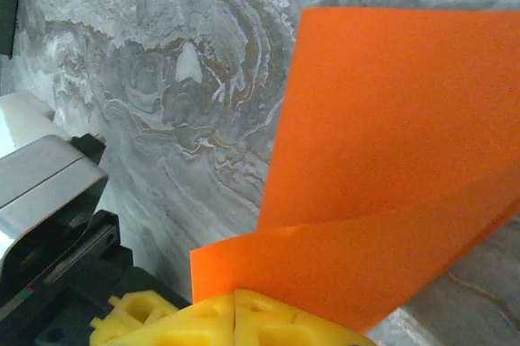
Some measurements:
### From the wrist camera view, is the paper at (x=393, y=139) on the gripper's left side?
No

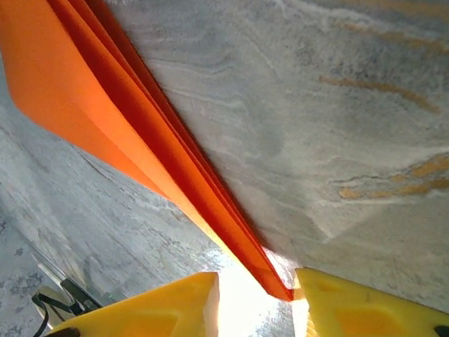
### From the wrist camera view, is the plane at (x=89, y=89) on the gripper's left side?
Yes

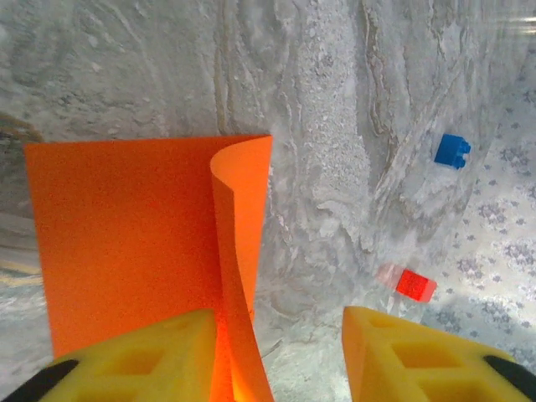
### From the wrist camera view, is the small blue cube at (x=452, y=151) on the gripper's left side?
No

